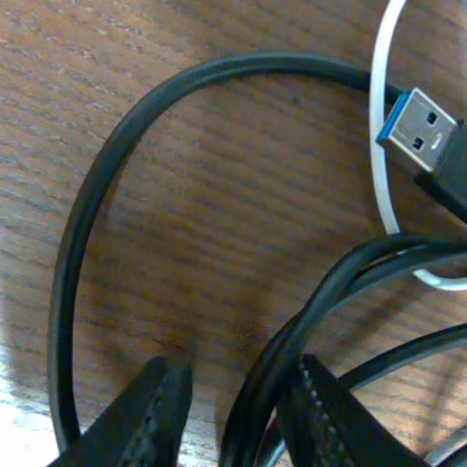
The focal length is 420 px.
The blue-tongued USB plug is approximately 1.3 cm in width.
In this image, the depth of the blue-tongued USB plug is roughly 8.9 cm.
